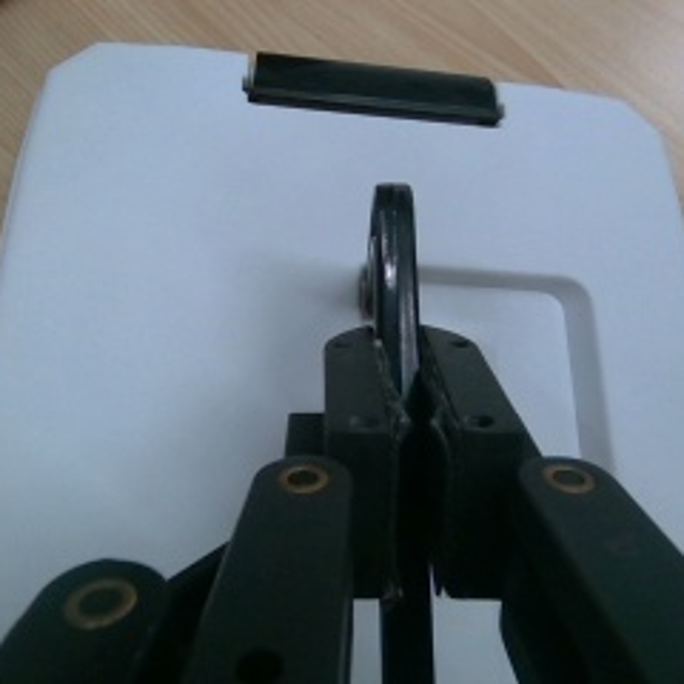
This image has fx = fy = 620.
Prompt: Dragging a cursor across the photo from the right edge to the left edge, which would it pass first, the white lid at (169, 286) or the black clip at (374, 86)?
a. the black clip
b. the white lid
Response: a. the black clip

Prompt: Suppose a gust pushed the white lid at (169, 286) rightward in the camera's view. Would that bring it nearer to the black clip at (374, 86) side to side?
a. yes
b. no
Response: a. yes

